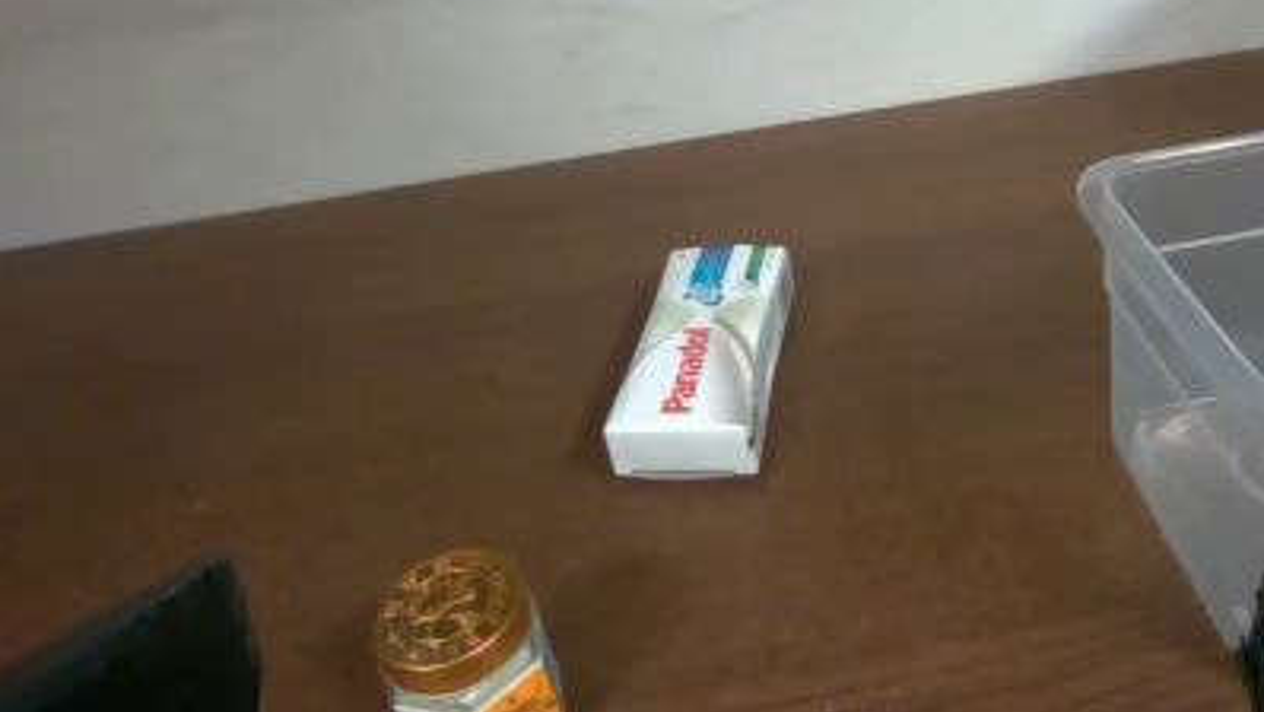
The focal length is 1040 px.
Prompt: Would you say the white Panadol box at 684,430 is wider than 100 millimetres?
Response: no

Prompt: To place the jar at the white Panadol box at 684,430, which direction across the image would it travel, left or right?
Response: right

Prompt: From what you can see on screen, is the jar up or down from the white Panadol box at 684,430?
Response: down

